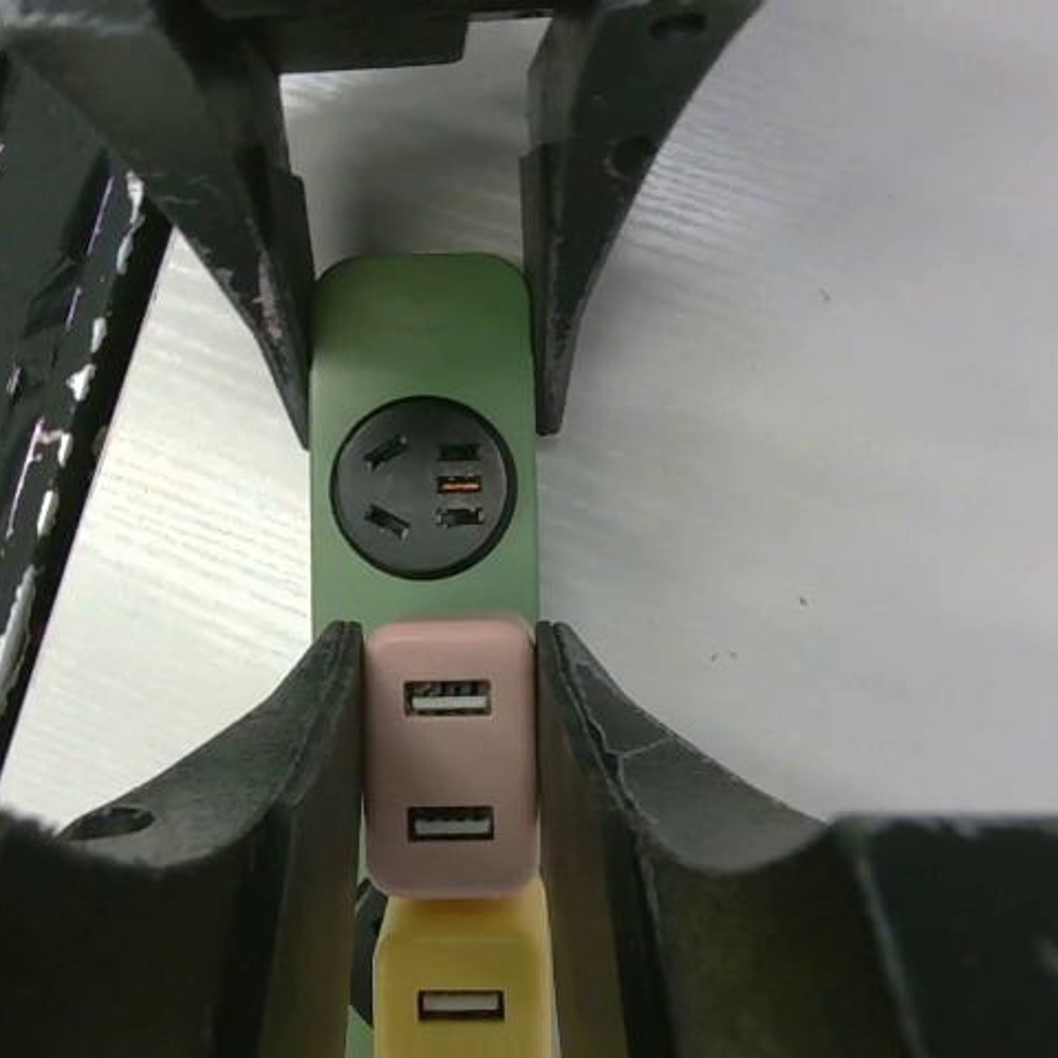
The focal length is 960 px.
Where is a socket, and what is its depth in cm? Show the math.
Location: (422, 483)
Opposite edges: (358, 423), (488, 553)
Size in the image = sqrt((488 - 358)**2 + (553 - 423)**2) = 184 px
Physical size ~ 3.6 cm
Distance = focal length * physical size / size in the image = 960 * 3.6 / 184 = 18.8 cm
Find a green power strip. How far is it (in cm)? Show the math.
Location: (422, 318)
Opposite edges: (312, 445), (535, 440)
Size in the image = sqrt((535 - 312)**2 + (445 - 440)**2) = 223 px
Physical size ~ 4.4 cm
Distance = focal length * physical size / size in the image = 960 * 4.4 / 223 = 18.9 cm
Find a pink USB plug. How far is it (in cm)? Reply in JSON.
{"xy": [448, 671], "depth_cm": 13.5}
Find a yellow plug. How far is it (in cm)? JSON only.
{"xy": [461, 953], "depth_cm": 14.8}
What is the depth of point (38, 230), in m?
0.233
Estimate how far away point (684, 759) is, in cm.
9.1
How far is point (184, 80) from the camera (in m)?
0.127
